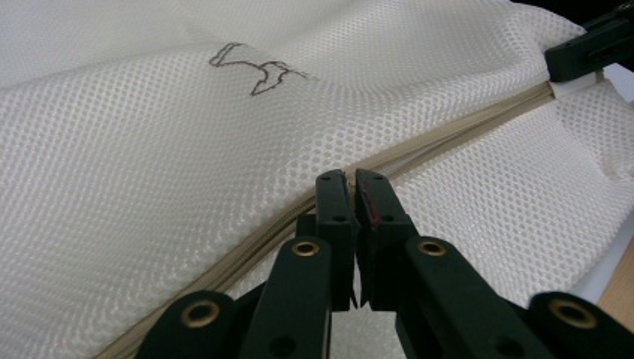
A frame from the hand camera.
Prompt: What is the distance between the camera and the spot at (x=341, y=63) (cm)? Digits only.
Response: 24.1

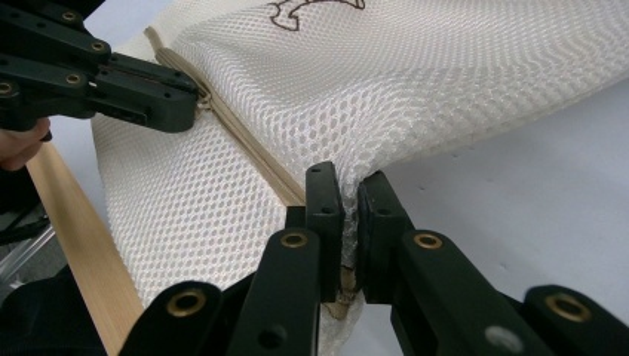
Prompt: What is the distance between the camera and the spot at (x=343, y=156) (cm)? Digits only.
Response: 11.0

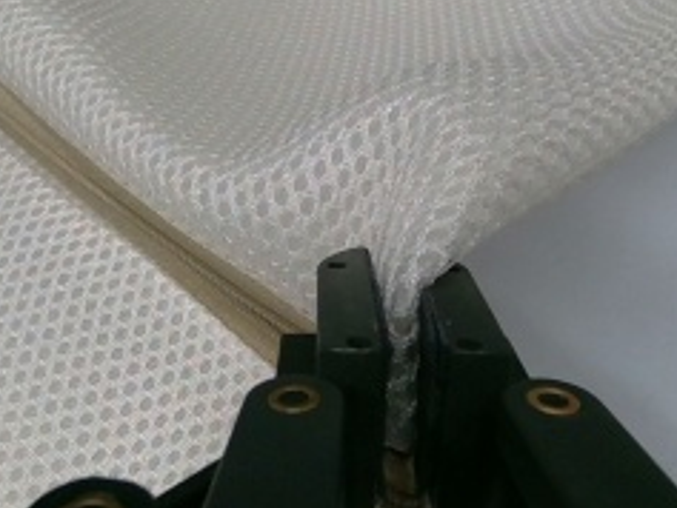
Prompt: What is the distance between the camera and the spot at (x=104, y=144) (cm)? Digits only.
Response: 14.2

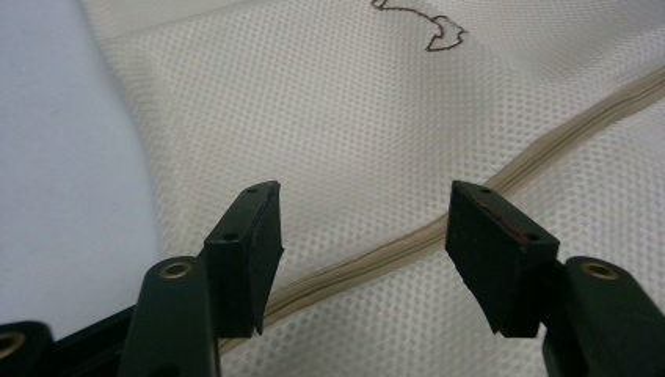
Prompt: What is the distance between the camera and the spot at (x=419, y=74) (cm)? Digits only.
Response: 20.7

